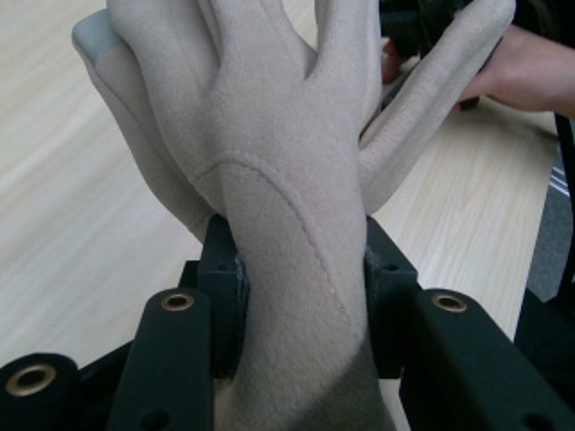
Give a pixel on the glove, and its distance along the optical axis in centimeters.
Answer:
(279, 180), 8.4 centimeters

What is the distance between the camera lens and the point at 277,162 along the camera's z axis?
0.086m

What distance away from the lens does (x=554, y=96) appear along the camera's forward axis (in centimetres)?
33.4

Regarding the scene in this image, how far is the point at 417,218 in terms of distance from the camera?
0.329 meters

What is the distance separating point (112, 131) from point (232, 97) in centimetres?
23.6

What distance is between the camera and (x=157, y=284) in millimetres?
250

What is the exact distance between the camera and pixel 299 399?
0.076m

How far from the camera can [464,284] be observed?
1.027 feet

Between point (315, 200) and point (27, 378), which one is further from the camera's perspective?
point (315, 200)

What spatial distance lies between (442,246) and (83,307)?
0.880 feet

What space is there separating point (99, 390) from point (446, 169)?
13.76 inches

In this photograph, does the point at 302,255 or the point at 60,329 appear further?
the point at 60,329

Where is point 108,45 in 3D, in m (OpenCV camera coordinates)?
(-0.055, -0.053, 0.116)

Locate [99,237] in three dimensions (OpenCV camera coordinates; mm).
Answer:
(-126, 15, 252)

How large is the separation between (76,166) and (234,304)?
0.242m

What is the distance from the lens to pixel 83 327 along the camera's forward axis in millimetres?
226

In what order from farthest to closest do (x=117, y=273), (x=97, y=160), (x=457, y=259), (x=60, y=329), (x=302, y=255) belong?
1. (x=457, y=259)
2. (x=97, y=160)
3. (x=117, y=273)
4. (x=60, y=329)
5. (x=302, y=255)

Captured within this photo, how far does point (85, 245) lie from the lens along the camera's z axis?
247 millimetres
